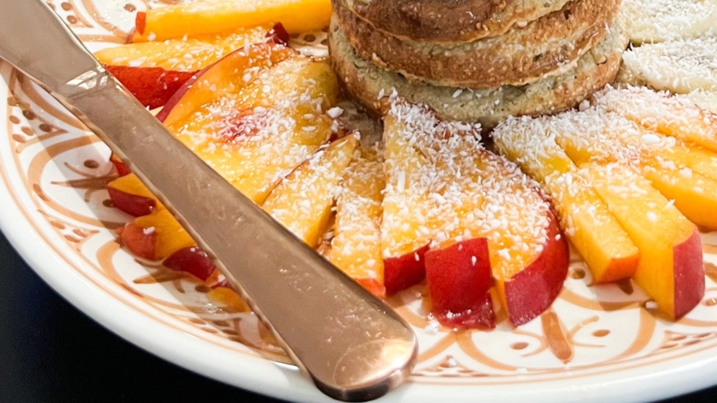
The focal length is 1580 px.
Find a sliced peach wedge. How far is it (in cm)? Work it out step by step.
Position in the image: (468, 221)
Edge pixels: (388, 111), (535, 316)
Size in the image = sqrt((535 - 388)^2 + (316 - 111)^2) = 252 px
True size ≈ 6.2 cm
Distance = focal length * true size / size in the image = 1580 * 6.2 / 252 = 38.9 cm
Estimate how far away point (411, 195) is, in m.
0.401
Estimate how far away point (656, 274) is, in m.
0.376
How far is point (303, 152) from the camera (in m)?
0.429
